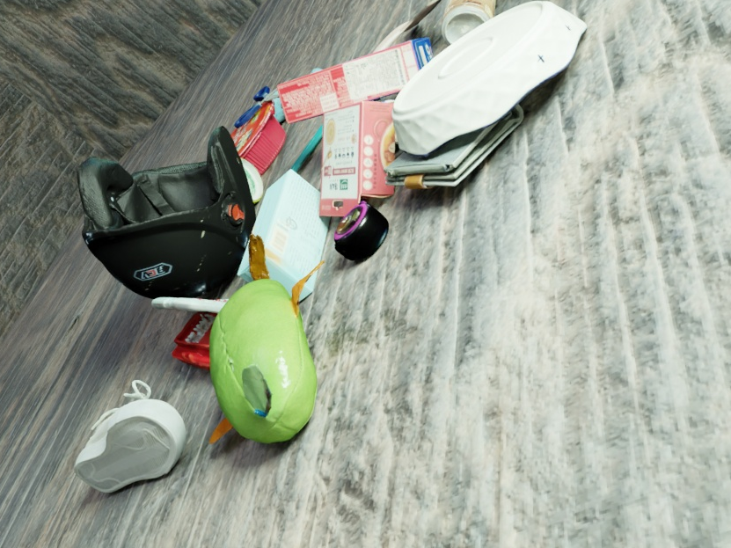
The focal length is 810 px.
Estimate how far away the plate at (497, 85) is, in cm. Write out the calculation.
Endpoints: (398, 146), (571, 13)
Real span ≈ 21.4 cm
Apparent span = sqrt((571 - 398)^2 + (146 - 13)^2) = 218 px
Distance from the camera = focal length * real span / apparent span = 810 * 21.4 / 218 = 79.5 cm
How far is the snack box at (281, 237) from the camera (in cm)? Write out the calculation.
Endpoints: (303, 177), (271, 279)
Real span ≈ 12.7 cm
Apparent span = sqrt((303 - 271)^2 + (279 - 177)^2) = 107 px
Distance from the camera = focal length * real span / apparent span = 810 * 12.7 / 107 = 96.1 cm
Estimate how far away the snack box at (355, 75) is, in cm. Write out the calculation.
Endpoints: (281, 107), (432, 56)
Real span ≈ 20.3 cm
Apparent span = sqrt((432 - 281)^2 + (107 - 56)^2) = 159 px
Distance from the camera = focal length * real span / apparent span = 810 * 20.3 / 159 = 103.4 cm
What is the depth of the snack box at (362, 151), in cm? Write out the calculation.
Endpoints: (345, 106), (344, 216)
Real span ≈ 12.6 cm
Apparent span = sqrt((345 - 344)^2 + (216 - 106)^2) = 110 px
Distance from the camera = focal length * real span / apparent span = 810 * 12.6 / 110 = 92.8 cm
